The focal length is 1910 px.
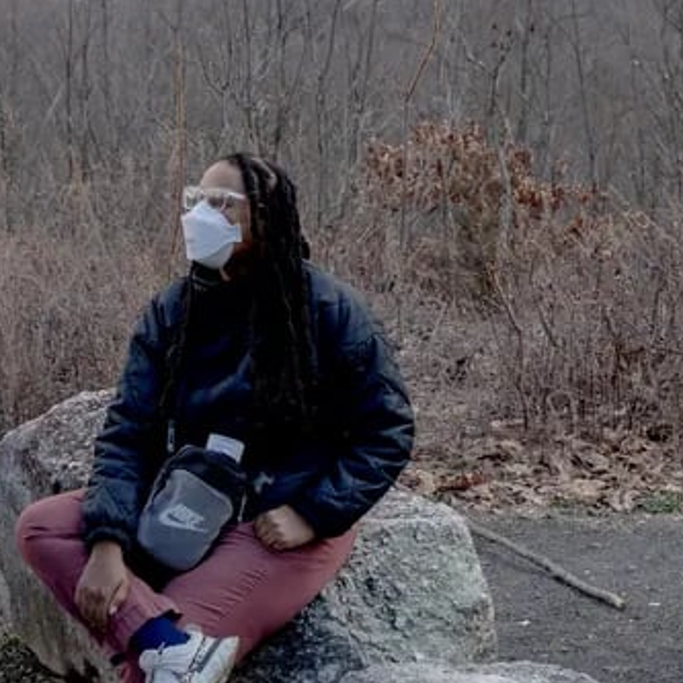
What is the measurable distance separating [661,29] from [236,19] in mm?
6524

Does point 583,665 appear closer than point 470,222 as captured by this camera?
Yes

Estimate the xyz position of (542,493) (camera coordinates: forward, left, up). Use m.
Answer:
(9.03, -0.95, -0.72)

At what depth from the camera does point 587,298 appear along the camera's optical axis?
10.8 m

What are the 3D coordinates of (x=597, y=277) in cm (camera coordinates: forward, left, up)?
(1124, -152, 38)

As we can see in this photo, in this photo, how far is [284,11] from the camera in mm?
21400

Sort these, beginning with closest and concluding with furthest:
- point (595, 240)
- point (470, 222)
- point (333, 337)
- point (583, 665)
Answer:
point (333, 337) → point (583, 665) → point (595, 240) → point (470, 222)

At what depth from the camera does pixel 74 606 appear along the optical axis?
4.75 metres

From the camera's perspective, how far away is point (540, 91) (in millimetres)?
28349

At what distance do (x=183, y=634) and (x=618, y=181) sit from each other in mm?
21796

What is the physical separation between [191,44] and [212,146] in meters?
5.46

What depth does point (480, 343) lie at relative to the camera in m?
11.8

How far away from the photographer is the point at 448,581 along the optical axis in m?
5.49

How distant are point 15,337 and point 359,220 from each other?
3895mm

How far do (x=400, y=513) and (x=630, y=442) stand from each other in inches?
164

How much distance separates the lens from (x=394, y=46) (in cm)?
3156

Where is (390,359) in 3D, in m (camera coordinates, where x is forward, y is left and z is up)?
(4.92, -0.13, -0.05)

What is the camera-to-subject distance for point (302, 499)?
15.8 ft

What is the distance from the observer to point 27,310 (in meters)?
12.2

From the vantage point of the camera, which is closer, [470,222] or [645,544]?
[645,544]

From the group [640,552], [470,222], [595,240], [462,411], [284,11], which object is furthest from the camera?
[284,11]

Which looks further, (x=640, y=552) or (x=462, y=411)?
(x=462, y=411)

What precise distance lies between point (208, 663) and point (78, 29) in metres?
26.8
